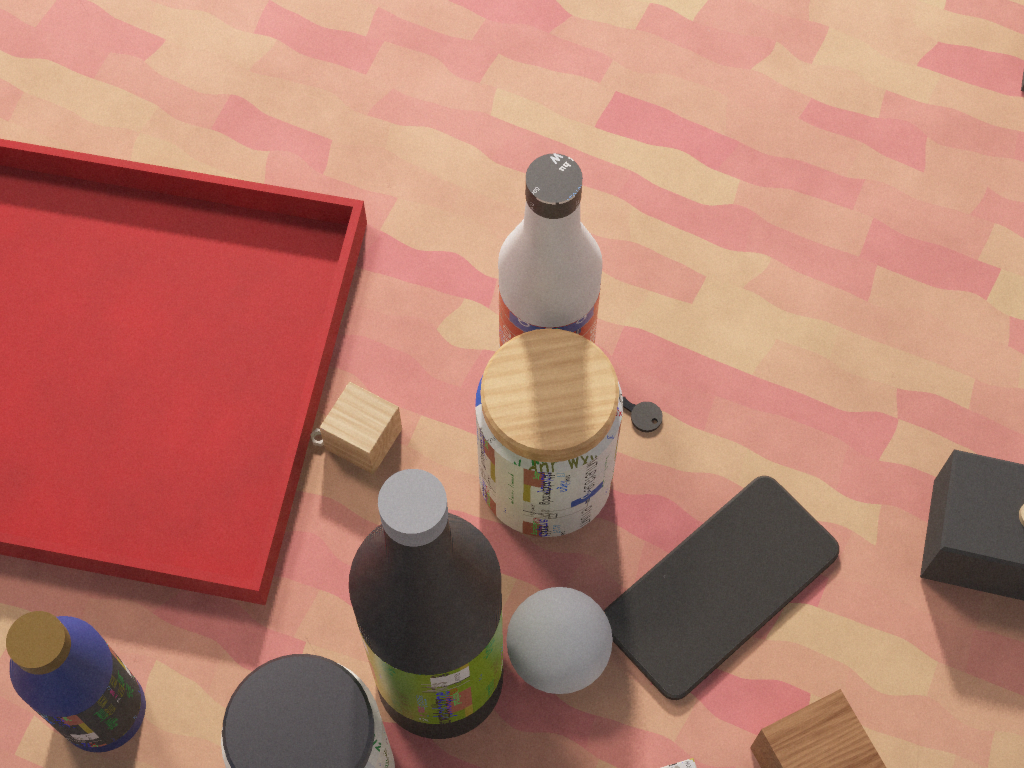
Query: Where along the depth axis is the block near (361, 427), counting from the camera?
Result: It's roughly 1024 mm from the lens.
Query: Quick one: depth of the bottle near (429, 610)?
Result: Close to 788 mm.
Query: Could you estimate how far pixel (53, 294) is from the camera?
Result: 1098 mm from the camera.
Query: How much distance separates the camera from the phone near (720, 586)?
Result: Close to 1010 mm.
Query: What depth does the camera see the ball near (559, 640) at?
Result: Roughly 942 mm from the viewpoint.
